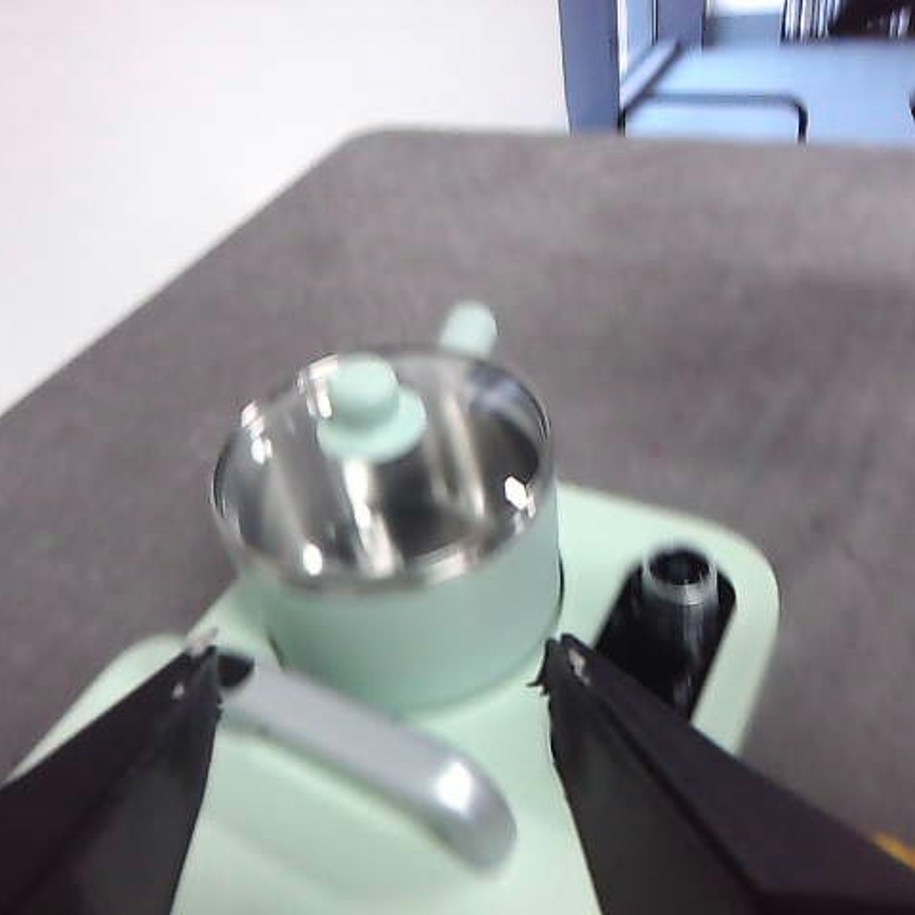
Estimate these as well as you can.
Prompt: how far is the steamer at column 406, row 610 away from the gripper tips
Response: 22.4 cm

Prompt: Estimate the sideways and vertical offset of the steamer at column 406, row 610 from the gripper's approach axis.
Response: 0.9 cm right, 10.7 cm down

